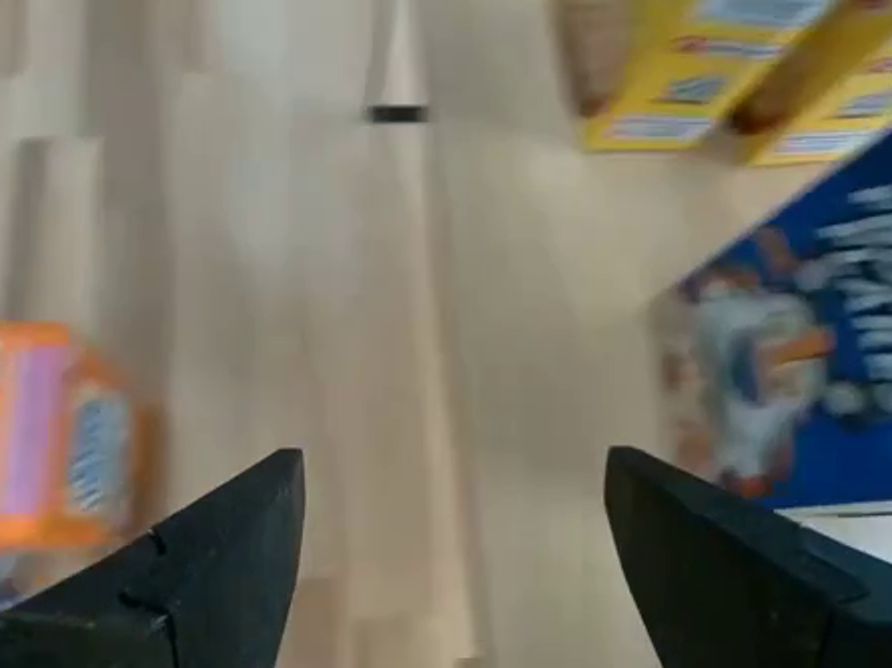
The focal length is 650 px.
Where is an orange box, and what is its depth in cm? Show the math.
Position in the image: (25, 454)
Edge pixels: (18, 323), (18, 548)
Span in pixels = 548 − 323 = 225 px
Actual span ≈ 7.2 cm
Depth = focal length × actual span / span in pixels = 650 × 7.2 / 225 = 20.8 cm
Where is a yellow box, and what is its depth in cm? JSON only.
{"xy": [884, 53], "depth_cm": 18.8}
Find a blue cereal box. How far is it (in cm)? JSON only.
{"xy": [844, 331], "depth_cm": 14.1}
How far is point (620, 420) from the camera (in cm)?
21.1
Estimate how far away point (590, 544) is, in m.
0.199
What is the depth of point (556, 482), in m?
0.203
